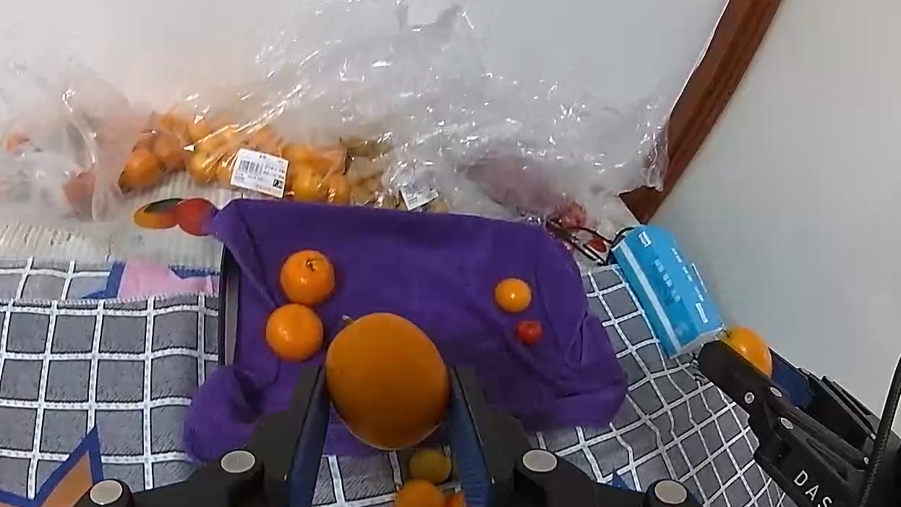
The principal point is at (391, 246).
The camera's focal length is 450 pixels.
Express the location of the tangerine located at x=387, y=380 relative to the camera as a 3D vector in cm, with the axes being x right, y down, z forward. -> 0.0, 2.7, 10.2
